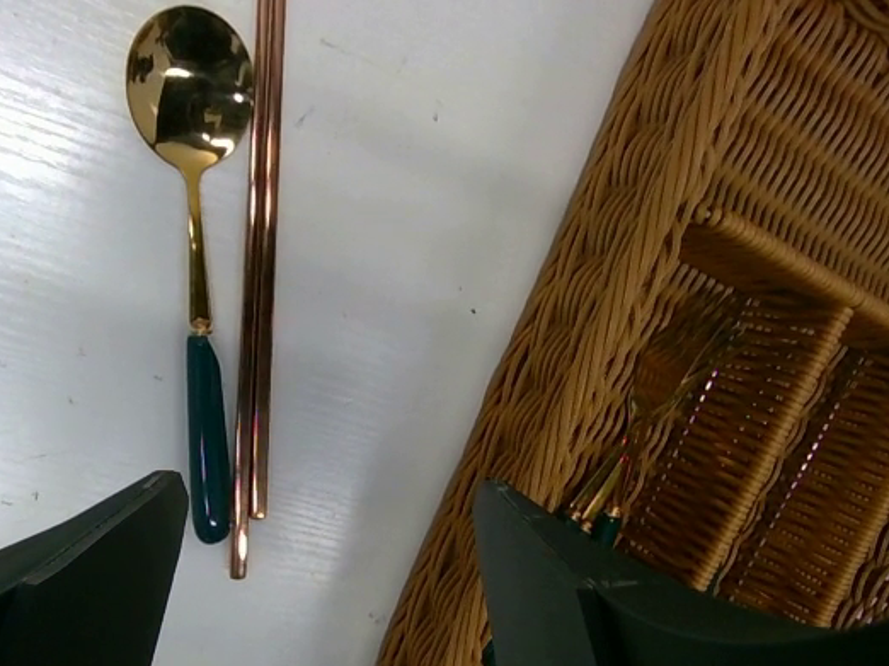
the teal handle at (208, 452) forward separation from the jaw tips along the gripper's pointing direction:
6.4 cm
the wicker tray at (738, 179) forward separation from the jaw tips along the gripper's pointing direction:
17.8 cm
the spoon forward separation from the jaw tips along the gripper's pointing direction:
11.4 cm
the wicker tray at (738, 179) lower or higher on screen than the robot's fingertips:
Higher
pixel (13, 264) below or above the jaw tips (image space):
Above
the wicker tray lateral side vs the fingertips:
Right
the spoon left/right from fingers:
Left by 4.1 cm
